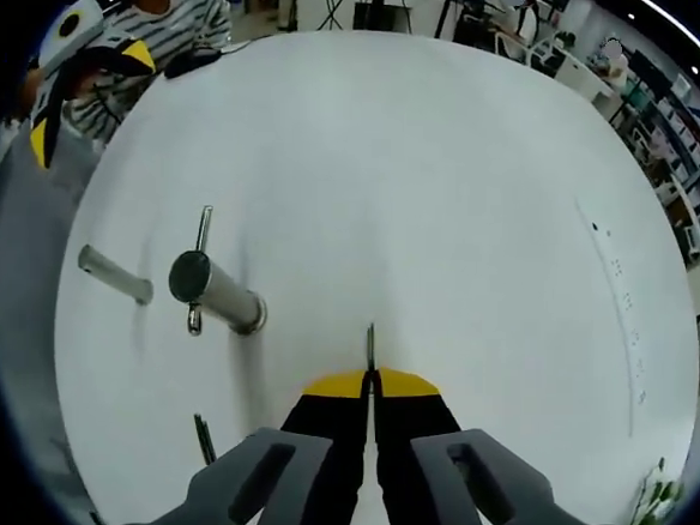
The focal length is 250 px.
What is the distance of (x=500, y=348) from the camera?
5.26 inches

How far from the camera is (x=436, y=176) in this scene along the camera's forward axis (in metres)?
0.184

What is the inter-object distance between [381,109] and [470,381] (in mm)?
242

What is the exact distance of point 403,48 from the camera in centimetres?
30.5

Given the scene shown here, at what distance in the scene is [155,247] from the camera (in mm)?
148

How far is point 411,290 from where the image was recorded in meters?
0.147

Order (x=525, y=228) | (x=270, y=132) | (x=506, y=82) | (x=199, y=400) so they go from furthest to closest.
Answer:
1. (x=506, y=82)
2. (x=270, y=132)
3. (x=525, y=228)
4. (x=199, y=400)

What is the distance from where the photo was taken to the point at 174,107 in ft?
0.726

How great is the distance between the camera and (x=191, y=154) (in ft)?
0.606

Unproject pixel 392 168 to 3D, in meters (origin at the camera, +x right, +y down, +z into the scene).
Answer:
(0.032, -0.072, 0.184)

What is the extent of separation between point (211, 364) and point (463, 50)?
62.0cm

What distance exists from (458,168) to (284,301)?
171mm

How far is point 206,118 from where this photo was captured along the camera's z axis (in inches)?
8.14

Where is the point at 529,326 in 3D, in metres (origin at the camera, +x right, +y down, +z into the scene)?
(0.123, 0.045, 0.139)

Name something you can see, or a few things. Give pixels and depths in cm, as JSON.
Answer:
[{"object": "cotter pin", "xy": [370, 345], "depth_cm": 13.3}]

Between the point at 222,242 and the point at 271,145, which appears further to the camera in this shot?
the point at 271,145

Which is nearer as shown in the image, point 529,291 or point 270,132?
point 529,291

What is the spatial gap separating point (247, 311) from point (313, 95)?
0.225 m
